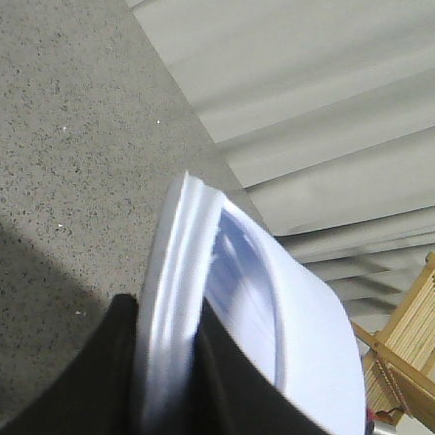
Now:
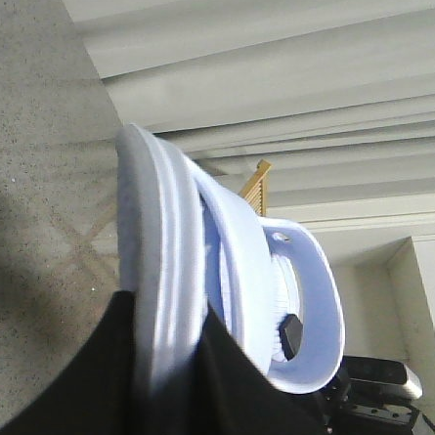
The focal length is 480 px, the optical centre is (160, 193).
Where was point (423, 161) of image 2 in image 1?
out of view
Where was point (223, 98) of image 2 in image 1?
[374, 192]
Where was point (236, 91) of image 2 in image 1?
[387, 183]
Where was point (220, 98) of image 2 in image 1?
[370, 192]
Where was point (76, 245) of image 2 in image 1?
hidden
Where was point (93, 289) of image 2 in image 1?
hidden
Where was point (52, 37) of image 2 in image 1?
[199, 161]
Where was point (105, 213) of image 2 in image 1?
hidden
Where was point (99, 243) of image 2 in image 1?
hidden
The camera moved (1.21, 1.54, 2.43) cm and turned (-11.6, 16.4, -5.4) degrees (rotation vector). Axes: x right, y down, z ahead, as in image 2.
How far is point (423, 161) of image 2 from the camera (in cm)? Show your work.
In image 1: out of view, so can't triangulate
Estimated depth: about 125.5 cm
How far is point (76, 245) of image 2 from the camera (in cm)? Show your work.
In image 1: hidden, so can't triangulate
Estimated depth: about 61.2 cm
